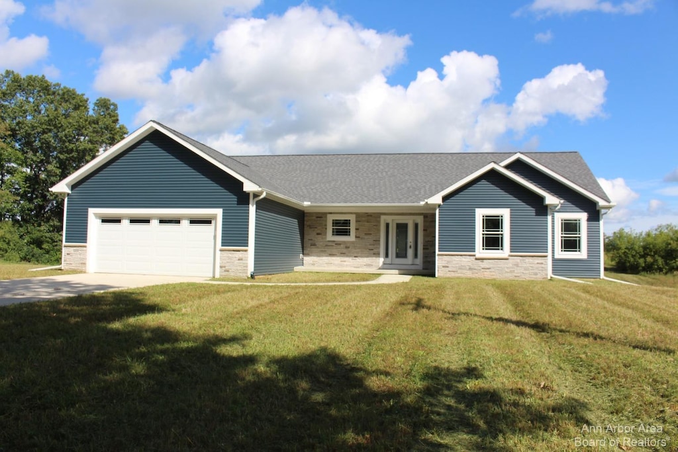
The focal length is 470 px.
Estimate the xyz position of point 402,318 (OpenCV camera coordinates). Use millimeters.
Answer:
(1025, 1503, 7680)

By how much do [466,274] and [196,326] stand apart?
480 inches

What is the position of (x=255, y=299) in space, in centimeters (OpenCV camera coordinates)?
(-167, 147, 945)

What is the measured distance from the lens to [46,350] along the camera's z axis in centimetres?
507

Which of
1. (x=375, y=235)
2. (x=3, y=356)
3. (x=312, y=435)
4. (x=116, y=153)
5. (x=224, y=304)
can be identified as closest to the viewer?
(x=312, y=435)

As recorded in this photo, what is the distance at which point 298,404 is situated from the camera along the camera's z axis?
3912 mm

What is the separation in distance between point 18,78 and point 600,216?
33.2m

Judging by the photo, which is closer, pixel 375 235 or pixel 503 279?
pixel 503 279

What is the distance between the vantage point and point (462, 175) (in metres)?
20.8

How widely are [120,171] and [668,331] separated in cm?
1601

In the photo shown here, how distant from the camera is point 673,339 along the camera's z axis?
642cm

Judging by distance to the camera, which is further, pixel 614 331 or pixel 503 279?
pixel 503 279

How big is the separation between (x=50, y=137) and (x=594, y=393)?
33.6 m

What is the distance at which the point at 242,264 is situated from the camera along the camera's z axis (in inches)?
602

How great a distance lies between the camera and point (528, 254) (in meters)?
16.7

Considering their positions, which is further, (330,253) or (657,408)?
(330,253)

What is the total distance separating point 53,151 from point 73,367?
102ft

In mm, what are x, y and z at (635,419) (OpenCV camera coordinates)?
(2355, 1537, 3764)

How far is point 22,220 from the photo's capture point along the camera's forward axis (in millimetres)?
29047

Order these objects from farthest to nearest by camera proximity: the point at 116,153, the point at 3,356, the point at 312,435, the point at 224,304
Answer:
the point at 116,153, the point at 224,304, the point at 3,356, the point at 312,435

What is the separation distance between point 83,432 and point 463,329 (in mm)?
5082

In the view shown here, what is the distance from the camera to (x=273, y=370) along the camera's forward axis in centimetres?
472

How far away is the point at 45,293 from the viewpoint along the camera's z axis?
32.1 feet
